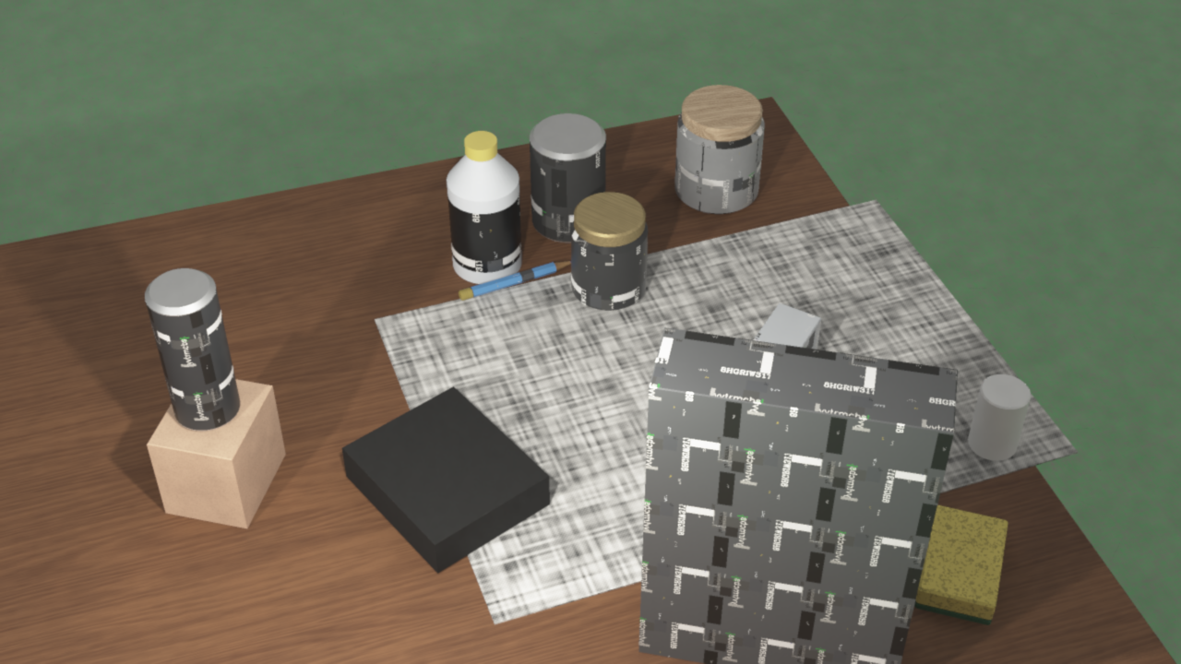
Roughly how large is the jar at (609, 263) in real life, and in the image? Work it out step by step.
Actual size ≈ 11.1 cm
Endpoints: (609, 192), (609, 310)
Apparent size = 310 − 192 = 118 px
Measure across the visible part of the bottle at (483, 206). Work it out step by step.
Actual size ≈ 6.6 cm
Endpoints: (448, 209), (519, 204)
Apparent size = √((519 − 448)² + (209 − 204)²) = 71 px
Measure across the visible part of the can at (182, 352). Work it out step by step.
Actual size ≈ 5.3 cm
Endpoints: (159, 358), (227, 341)
Apparent size = √((227 − 159)² + (358 − 341)²) = 70 px
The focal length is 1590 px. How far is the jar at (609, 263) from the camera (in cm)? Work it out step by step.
Distance from the camera = focal length × actual size ÷ apparent size = 1590 × 11.1 ÷ 118 = 149.6 cm
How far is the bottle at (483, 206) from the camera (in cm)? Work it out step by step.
Distance from the camera = focal length × actual size ÷ apparent size = 1590 × 6.6 ÷ 71 = 147.8 cm
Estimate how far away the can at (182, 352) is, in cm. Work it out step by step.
Distance from the camera = focal length × actual size ÷ apparent size = 1590 × 5.3 ÷ 70 = 120.4 cm
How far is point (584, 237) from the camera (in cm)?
145.2
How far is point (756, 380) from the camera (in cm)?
102.9
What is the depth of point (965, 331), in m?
1.49
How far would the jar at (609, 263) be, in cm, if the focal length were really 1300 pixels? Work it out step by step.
Distance from the camera = focal length × actual size ÷ apparent size = 1300 × 11.1 ÷ 118 = 122.3 cm
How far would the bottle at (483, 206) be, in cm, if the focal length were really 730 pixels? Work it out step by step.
Distance from the camera = focal length × actual size ÷ apparent size = 730 × 6.6 ÷ 71 = 67.9 cm
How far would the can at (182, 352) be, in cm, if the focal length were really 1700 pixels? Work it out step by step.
Distance from the camera = focal length × actual size ÷ apparent size = 1700 × 5.3 ÷ 70 = 128.7 cm
